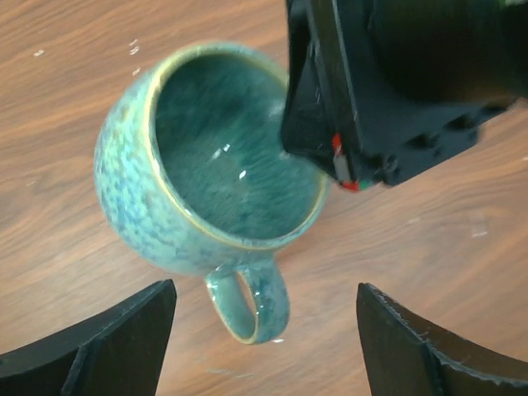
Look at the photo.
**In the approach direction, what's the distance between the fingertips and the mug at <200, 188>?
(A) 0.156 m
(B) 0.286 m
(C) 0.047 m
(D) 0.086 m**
(D) 0.086 m

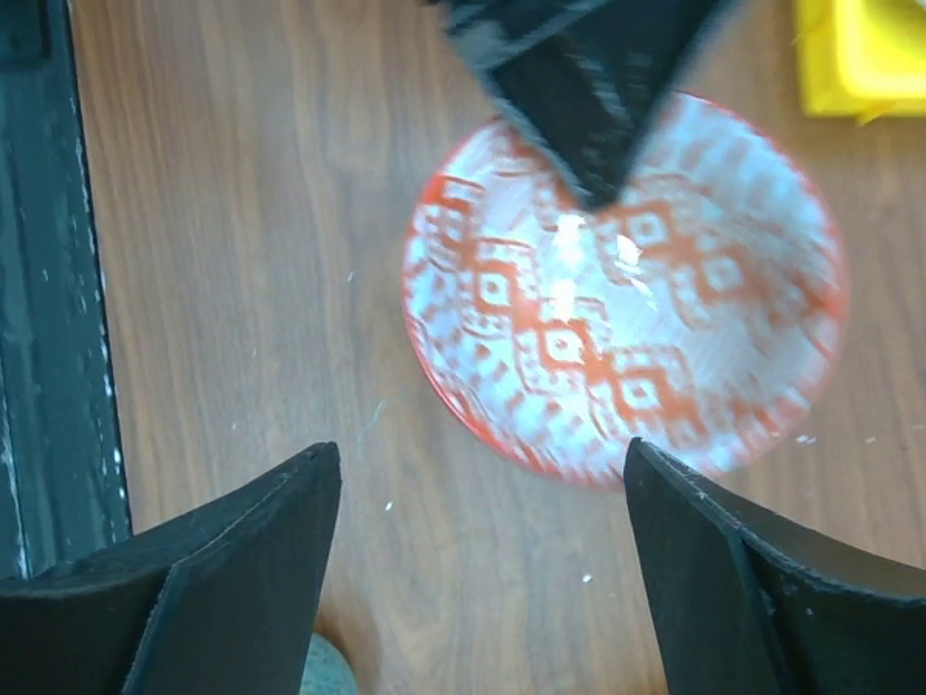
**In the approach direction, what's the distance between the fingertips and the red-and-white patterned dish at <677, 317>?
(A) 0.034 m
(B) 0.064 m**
(B) 0.064 m

